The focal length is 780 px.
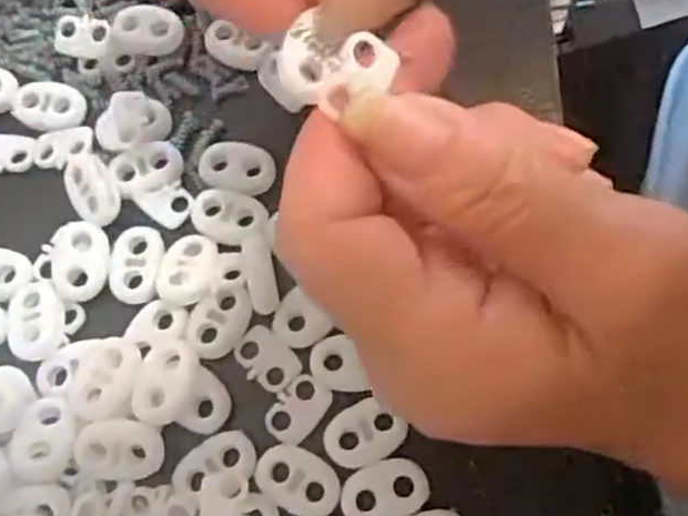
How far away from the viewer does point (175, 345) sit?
208mm

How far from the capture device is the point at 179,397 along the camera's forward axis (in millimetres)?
204

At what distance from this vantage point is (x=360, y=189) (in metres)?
0.147

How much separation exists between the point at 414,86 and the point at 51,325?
12.1cm

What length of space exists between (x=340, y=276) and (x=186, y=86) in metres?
0.125

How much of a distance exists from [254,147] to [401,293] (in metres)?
0.106

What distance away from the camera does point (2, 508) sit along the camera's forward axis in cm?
19.4

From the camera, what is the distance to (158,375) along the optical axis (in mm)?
205

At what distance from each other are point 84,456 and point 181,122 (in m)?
0.101

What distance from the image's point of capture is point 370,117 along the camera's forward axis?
0.148 m

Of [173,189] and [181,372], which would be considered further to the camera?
[173,189]

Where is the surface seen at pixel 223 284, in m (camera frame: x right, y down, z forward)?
(-0.033, 0.007, 0.216)

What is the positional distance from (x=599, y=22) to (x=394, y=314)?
24.84 inches

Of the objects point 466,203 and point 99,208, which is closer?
point 466,203

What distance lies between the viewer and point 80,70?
0.814 ft

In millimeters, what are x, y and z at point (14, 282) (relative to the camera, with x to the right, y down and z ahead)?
(-93, 7, 223)

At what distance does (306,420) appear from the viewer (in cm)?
20.9

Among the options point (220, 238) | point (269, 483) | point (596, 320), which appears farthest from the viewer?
point (220, 238)

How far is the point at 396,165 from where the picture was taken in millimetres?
148

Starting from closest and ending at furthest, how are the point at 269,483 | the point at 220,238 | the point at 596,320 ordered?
the point at 596,320 → the point at 269,483 → the point at 220,238

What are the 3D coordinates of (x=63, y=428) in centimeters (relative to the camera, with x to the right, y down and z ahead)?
(-7.2, 4.4, 20.4)

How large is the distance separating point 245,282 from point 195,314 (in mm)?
16

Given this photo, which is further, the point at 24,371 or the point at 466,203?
the point at 24,371
